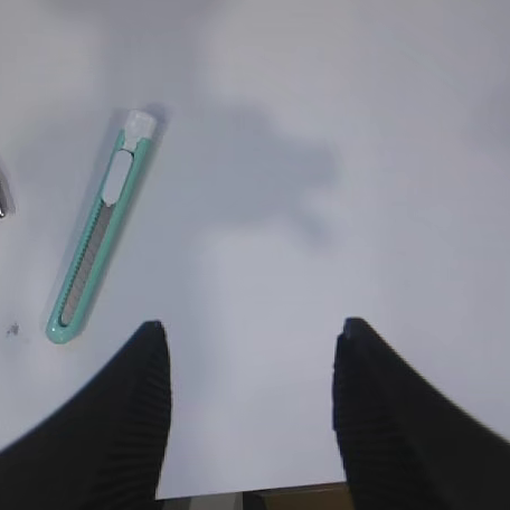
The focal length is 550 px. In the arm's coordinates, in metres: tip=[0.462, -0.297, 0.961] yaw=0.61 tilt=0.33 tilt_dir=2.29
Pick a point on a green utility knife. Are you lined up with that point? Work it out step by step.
Green utility knife: at (87, 268)
Where the gripper would land: (255, 234)
Offset right in the picture: about -0.087 m
Offset up in the picture: about -0.017 m
Picture right, in the arm's axes = (cos(yaw), sin(yaw)) = (cos(0.61), sin(0.61)) = (0.820, 0.573)
Picture up, in the arm's axes = (-sin(yaw), cos(yaw)) = (-0.573, 0.820)
Move = offset right * picture right + offset up * picture up = -0.087 * (0.820, 0.573) + (-0.017) * (-0.573, 0.820) = (-0.062, -0.064) m
Goal = tip + move = (0.462, -0.297) + (-0.062, -0.064) = (0.400, -0.361) m
Distance to move = sqrt((-0.062)^2 + (-0.064)^2) = 0.089 m
Lined up (within 0.02 m)? 0.089 >= 0.02, so no
